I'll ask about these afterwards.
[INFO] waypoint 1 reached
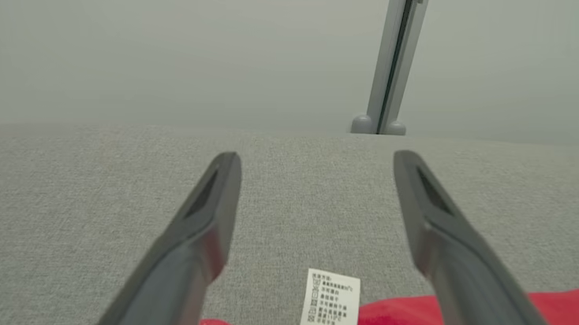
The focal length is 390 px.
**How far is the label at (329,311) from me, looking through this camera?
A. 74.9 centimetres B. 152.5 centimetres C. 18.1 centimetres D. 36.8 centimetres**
C

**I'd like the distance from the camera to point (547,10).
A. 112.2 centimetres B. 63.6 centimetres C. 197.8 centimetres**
B

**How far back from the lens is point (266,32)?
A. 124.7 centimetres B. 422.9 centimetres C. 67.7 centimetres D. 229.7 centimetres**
C

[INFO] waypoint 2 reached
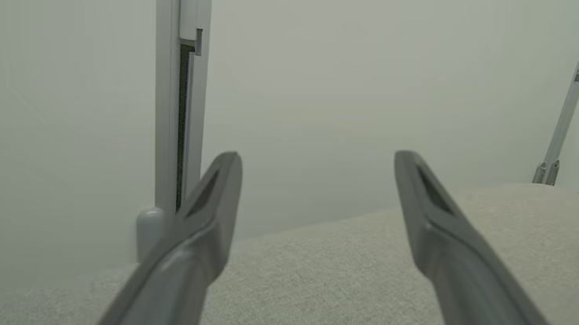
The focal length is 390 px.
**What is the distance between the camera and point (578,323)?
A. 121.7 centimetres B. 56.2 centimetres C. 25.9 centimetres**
C

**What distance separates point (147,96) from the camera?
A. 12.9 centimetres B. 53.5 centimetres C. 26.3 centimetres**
B

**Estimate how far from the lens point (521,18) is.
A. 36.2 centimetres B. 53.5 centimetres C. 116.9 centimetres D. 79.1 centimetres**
D

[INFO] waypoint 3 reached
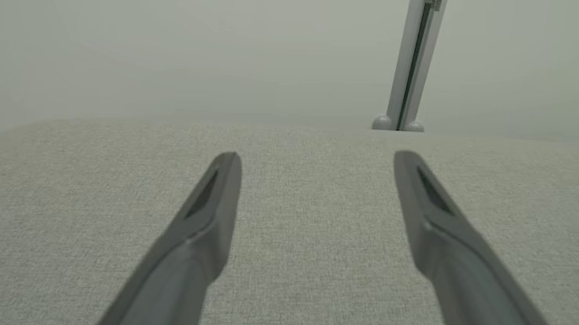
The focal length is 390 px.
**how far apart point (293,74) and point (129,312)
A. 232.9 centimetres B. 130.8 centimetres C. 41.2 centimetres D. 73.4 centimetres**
D

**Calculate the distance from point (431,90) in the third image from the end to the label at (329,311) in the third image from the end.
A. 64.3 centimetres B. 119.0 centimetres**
A

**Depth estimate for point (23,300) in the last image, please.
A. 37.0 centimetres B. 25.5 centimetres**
B

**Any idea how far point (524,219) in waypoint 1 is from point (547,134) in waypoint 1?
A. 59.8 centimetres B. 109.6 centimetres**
A

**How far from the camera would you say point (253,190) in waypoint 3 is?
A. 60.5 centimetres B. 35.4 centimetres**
B

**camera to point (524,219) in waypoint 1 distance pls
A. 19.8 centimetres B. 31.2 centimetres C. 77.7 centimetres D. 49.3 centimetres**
B

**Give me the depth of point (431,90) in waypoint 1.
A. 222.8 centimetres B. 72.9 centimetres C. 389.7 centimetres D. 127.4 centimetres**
B

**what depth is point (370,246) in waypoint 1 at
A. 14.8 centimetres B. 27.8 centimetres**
B

